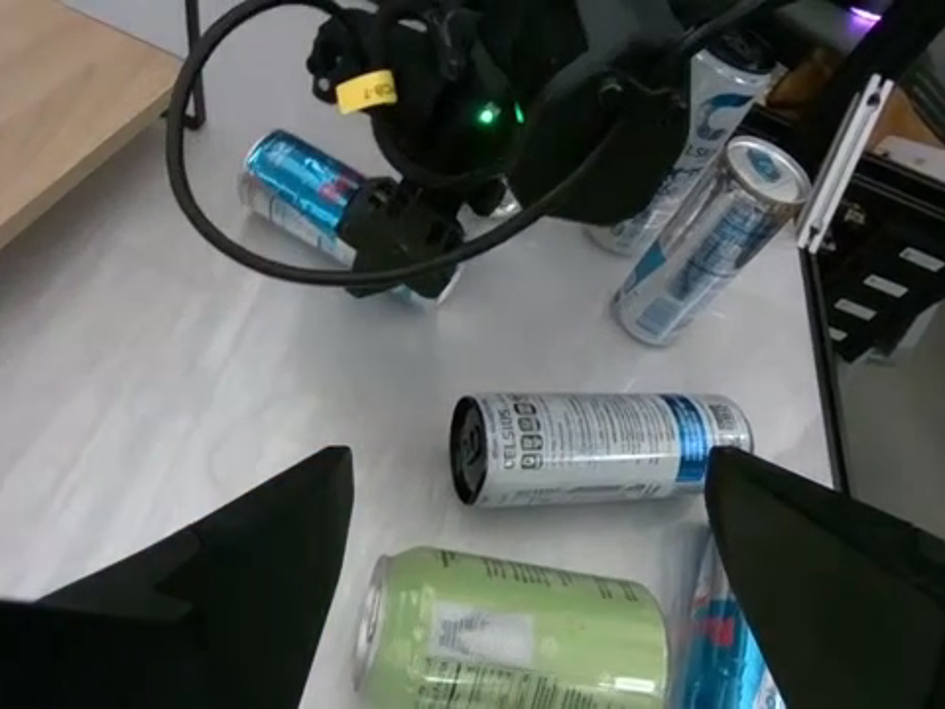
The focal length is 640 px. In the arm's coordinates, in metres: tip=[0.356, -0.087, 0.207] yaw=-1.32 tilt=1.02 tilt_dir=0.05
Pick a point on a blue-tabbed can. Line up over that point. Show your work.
Blue-tabbed can: pixel (296, 186)
Going straight down, the gripper lands at: (337, 689)
Offset right in the picture ≈ -0.062 m
Offset up in the picture ≈ 0.249 m
Picture right, in the arm's axes = (cos(yaw), sin(yaw)) = (cos(-1.32), sin(-1.32)) = (0.248, -0.969)
Picture up, in the arm's axes = (-sin(yaw), cos(yaw)) = (0.969, 0.248)
Move = offset right · picture right + offset up · picture up = -0.062 · (0.248, -0.969) + 0.249 · (0.969, 0.248) = (0.226, 0.122) m
New position = tip + move = (0.356, -0.087) + (0.226, 0.122) = (0.582, 0.035) m
Distance to move = √(0.226² + 0.122²) = 0.257 m
Lined up before the move (within 0.02 m)? 0.257 ≥ 0.02, so no
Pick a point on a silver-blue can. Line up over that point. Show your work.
Silver-blue can: pixel (747, 197)
Going straight down, the gripper lands at: (337, 689)
Offset right in the picture ≈ 0.173 m
Offset up in the picture ≈ 0.227 m
Picture right, in the arm's axes = (cos(yaw), sin(yaw)) = (cos(-1.32), sin(-1.32)) = (0.248, -0.969)
Picture up, in the arm's axes = (-sin(yaw), cos(yaw)) = (0.969, 0.248)
Move = offset right · picture right + offset up · picture up = 0.173 · (0.248, -0.969) + 0.227 · (0.969, 0.248) = (0.263, -0.111) m
New position = tip + move = (0.356, -0.087) + (0.263, -0.111) = (0.619, -0.198) m
Distance to move = √(0.263² + (-0.111)²) = 0.285 m
Lined up before the move (within 0.02 m)? 0.285 ≥ 0.02, so no
